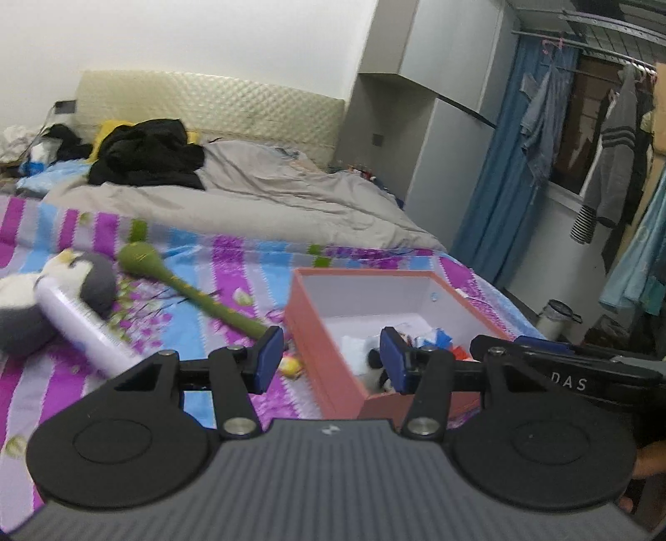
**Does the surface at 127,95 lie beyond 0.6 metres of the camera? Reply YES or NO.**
YES.

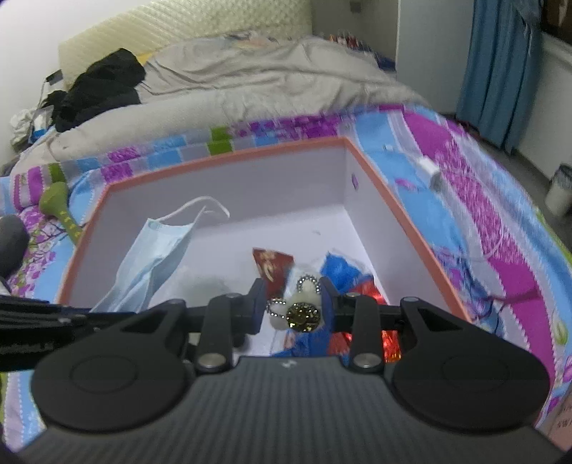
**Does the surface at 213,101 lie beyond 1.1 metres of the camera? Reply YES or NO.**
NO.

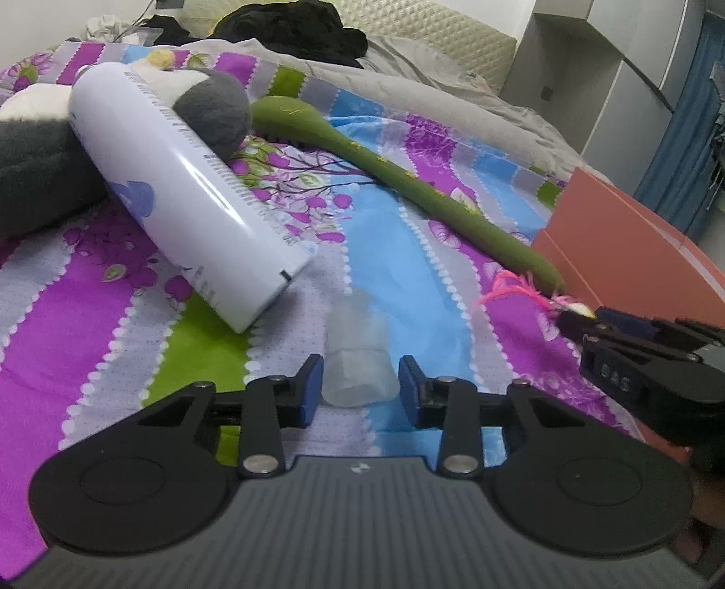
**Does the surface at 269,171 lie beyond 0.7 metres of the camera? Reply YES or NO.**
NO.

